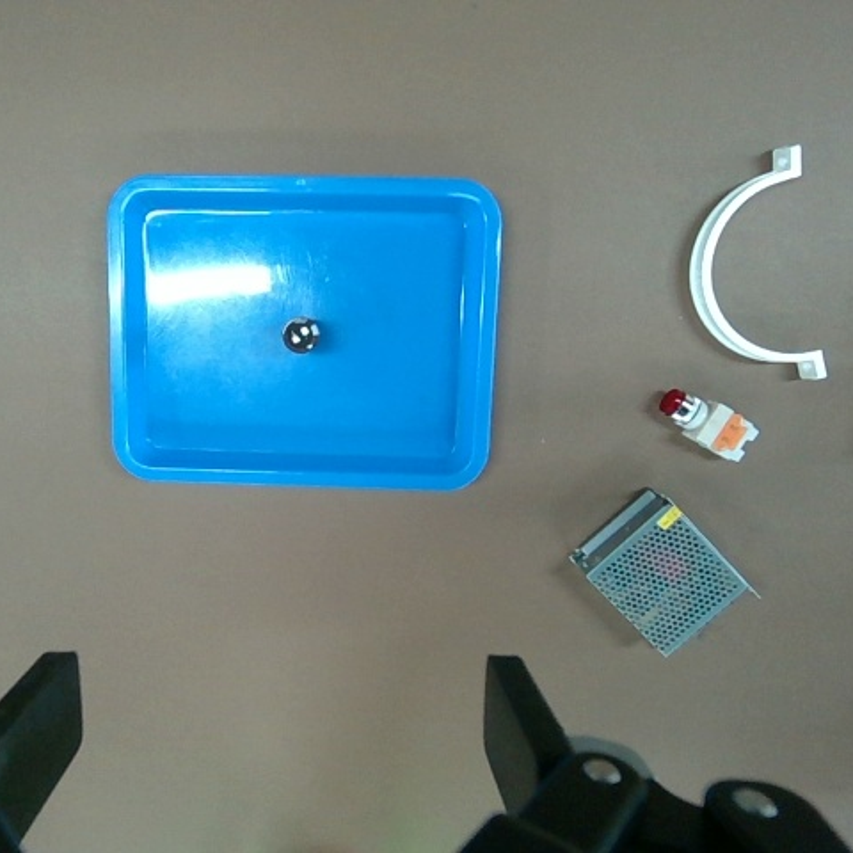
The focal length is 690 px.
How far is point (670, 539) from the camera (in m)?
0.602
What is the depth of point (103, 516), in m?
0.656
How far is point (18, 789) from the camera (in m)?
0.122
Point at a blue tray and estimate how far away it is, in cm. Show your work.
Location: (368, 391)
Edge pixels: (111, 329), (495, 334)
Size in the image = sqrt((495 - 111)^2 + (334 - 329)^2) = 384 px
Real size: about 33.4 cm
Depth = focal length * real size / size in the image = 690 * 33.4 / 384 = 60.0 cm
